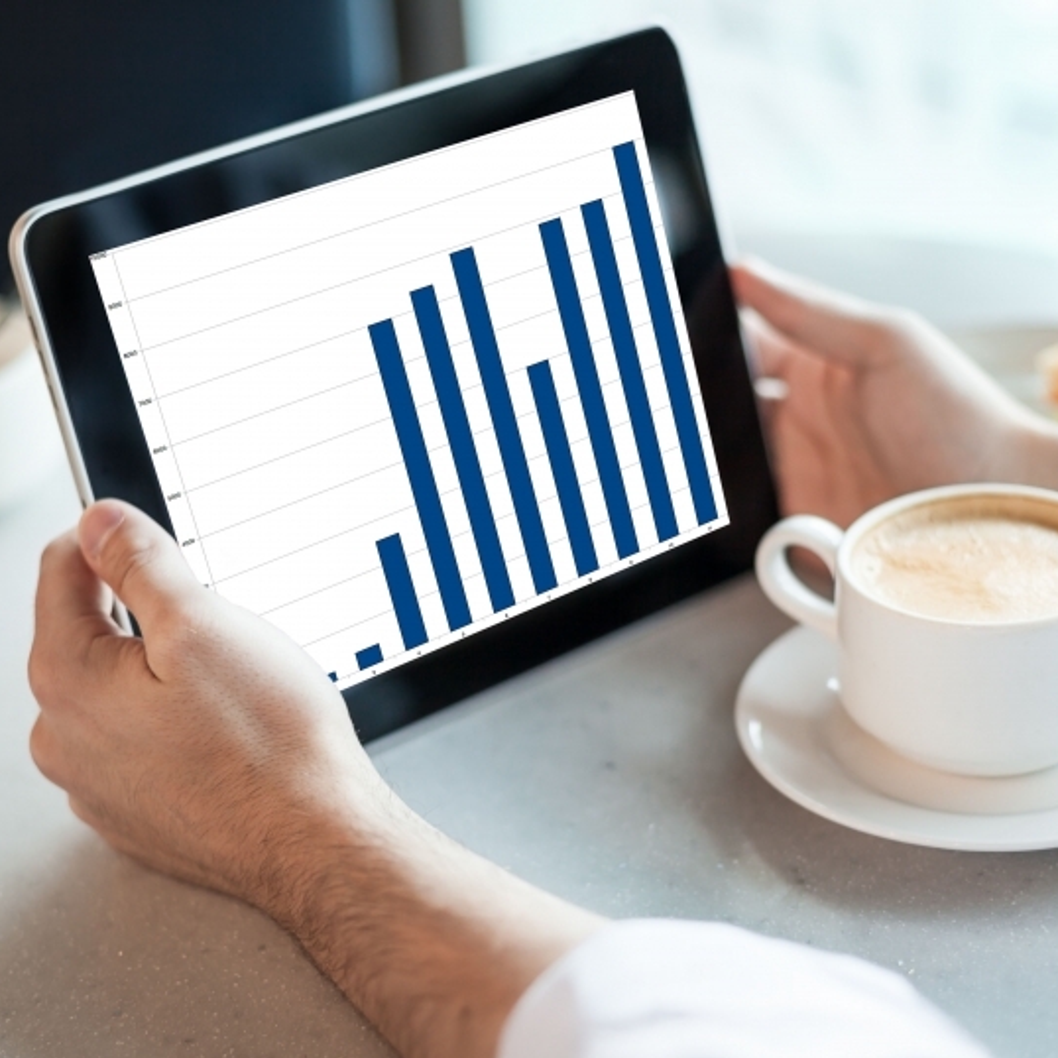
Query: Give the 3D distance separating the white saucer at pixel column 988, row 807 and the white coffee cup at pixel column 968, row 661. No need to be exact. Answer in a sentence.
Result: The real-world distance between the white saucer at pixel column 988, row 807 and the white coffee cup at pixel column 968, row 661 is approximately 5 centimeters.
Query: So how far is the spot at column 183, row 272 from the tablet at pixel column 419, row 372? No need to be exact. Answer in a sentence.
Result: In the real scene, the spot at column 183, row 272 and the tablet at pixel column 419, row 372 are separated by 8 centimeters, point to point.
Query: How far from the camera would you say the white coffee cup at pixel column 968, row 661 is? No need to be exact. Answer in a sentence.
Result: Looking through the camera, the white coffee cup at pixel column 968, row 661 is about 64 centimeters away.
